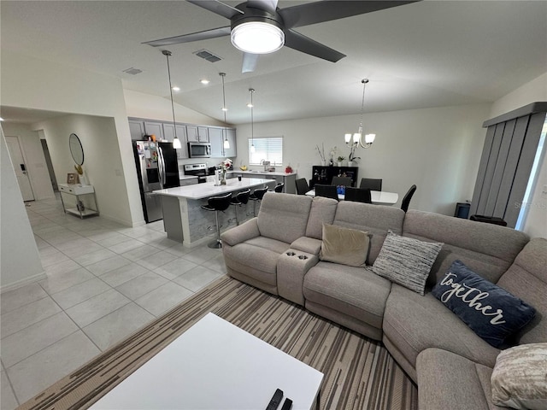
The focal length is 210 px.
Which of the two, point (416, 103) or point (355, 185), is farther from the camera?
point (355, 185)

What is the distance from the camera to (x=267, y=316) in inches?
83.3

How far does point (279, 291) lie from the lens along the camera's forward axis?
7.55 ft

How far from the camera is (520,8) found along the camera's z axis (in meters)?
1.65

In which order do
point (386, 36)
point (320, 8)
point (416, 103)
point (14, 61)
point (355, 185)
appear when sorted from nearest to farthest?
point (320, 8)
point (386, 36)
point (14, 61)
point (416, 103)
point (355, 185)

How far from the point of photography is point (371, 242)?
7.25 feet

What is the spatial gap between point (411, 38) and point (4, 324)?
5.06 meters

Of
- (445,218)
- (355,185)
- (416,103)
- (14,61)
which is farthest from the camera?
(355,185)

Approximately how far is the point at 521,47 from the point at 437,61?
0.74 meters

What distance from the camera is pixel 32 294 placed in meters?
2.46

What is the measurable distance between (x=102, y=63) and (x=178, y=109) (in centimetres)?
294

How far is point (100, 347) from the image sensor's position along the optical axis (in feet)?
5.92

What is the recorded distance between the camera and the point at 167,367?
3.97ft

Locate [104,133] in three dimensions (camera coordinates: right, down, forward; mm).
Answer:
(-3467, -1466, 4309)

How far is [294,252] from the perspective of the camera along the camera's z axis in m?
2.34

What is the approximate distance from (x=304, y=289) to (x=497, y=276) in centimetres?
152

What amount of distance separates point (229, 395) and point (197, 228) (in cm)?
291

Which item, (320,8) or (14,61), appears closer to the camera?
(320,8)

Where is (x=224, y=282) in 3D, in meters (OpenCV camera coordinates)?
(-0.63, 0.99, 2.67)

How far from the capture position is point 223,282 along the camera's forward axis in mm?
2672

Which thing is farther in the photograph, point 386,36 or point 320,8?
point 386,36

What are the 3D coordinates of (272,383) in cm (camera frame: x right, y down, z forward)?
(-1, 97, 114)

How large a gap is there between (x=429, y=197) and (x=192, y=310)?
17.9ft
